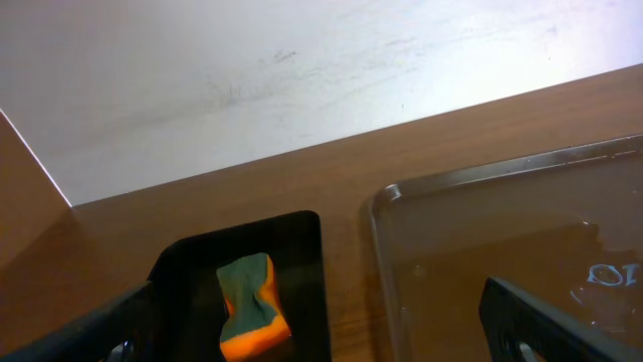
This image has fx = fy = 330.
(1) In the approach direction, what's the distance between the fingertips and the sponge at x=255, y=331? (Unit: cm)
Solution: 11.6 cm
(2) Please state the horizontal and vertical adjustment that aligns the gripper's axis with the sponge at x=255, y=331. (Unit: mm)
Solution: 55 mm left and 157 mm down
